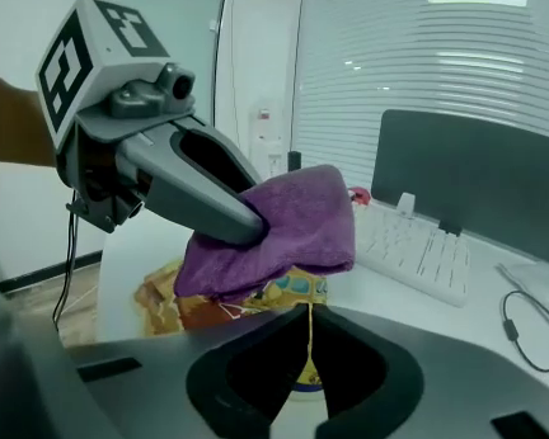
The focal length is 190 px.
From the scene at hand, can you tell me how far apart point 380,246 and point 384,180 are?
0.859ft

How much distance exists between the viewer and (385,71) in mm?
371

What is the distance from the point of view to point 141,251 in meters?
0.286

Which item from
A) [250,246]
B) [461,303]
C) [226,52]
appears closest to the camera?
[250,246]

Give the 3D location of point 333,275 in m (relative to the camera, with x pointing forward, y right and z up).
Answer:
(0.234, 0.074, -0.074)

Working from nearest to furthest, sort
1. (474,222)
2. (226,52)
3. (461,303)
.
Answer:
(461,303), (474,222), (226,52)

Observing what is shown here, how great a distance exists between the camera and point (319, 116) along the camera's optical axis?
0.587 m

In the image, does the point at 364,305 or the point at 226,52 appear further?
the point at 226,52

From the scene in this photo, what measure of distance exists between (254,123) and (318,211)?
1897 mm

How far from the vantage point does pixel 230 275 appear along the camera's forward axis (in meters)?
0.132

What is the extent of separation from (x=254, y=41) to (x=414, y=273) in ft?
5.892

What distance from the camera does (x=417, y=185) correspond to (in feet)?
1.186

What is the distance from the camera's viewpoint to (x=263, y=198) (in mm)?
124

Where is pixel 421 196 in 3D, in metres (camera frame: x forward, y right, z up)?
(0.361, 0.335, 0.052)

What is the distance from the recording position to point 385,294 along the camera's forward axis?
0.196 m

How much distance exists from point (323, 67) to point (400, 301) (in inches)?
27.00

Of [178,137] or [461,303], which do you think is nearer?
[178,137]

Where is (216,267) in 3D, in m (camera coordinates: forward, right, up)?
(0.140, -0.043, -0.035)

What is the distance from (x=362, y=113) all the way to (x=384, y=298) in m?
0.499

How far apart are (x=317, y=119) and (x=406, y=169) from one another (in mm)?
361

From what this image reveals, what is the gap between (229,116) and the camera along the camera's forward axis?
1575 mm

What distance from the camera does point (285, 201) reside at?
11.8cm
